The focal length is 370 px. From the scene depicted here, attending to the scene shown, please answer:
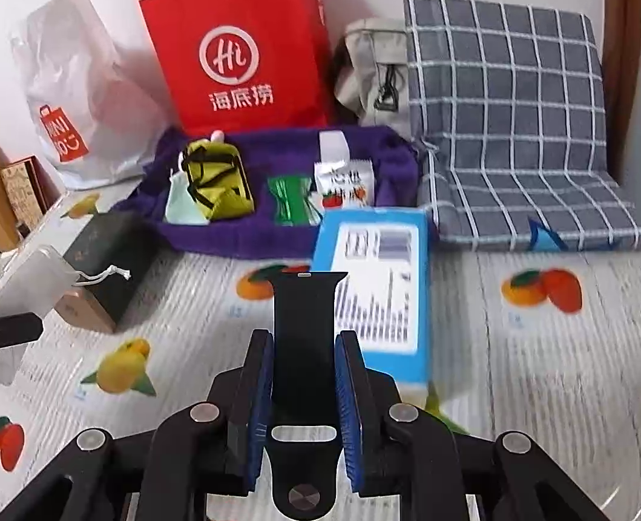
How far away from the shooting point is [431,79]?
36.5cm

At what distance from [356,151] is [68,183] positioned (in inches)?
20.15

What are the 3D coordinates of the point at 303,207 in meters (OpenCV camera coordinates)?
(-0.018, -0.058, 0.408)

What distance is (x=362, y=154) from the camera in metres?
0.459

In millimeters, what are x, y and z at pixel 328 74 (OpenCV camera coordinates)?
(13, -263, 485)

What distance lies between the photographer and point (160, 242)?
395 mm

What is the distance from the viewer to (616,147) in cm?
48.5

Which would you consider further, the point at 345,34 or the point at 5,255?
the point at 5,255

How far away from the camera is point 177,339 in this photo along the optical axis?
0.319m

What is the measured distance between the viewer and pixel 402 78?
431 millimetres

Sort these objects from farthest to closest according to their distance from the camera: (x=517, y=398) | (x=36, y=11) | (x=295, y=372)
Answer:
1. (x=36, y=11)
2. (x=517, y=398)
3. (x=295, y=372)

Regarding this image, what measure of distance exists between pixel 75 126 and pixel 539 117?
2.067ft

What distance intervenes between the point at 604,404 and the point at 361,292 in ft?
0.713

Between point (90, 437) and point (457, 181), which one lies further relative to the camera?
point (457, 181)

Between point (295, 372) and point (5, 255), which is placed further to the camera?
point (5, 255)

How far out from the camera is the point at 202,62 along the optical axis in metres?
0.443

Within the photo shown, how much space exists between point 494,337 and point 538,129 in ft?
0.898

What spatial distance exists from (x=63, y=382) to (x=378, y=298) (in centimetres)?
30.8

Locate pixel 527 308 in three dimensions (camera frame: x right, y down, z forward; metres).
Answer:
(0.179, 0.043, 0.286)

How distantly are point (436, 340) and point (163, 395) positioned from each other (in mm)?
227

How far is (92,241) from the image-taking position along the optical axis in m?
0.341

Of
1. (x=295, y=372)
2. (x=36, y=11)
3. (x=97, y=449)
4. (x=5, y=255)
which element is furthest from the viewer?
(x=5, y=255)

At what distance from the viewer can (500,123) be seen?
382mm
